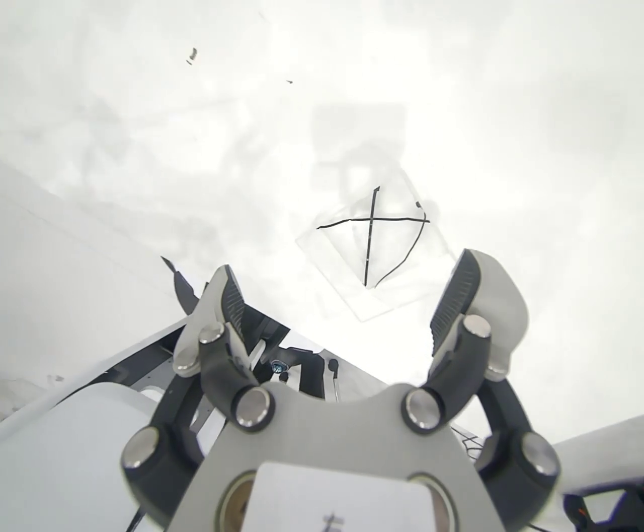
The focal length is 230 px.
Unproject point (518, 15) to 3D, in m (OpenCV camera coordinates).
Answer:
(0.098, -0.129, 0.124)

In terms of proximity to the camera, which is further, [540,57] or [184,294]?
[184,294]

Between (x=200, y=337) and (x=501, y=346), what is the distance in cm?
10.3

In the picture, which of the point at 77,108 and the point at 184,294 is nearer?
the point at 77,108

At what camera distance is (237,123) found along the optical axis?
7.18 inches

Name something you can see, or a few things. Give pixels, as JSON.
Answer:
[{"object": "clear sheet", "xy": [336, 252]}]

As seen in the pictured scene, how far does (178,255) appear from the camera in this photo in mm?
262

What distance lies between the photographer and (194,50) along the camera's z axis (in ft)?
0.540

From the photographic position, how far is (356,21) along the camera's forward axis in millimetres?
139

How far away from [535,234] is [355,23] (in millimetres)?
194

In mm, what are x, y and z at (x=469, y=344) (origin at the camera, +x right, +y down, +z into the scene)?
(40, 30, 69)

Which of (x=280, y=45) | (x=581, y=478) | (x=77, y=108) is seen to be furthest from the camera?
(x=581, y=478)

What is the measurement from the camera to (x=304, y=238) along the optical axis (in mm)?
220

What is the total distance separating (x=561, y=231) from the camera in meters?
0.170

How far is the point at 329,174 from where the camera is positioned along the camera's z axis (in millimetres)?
186

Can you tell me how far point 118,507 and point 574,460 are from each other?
2.056 m

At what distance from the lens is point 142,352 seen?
1.451 feet

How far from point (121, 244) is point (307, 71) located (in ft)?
5.247
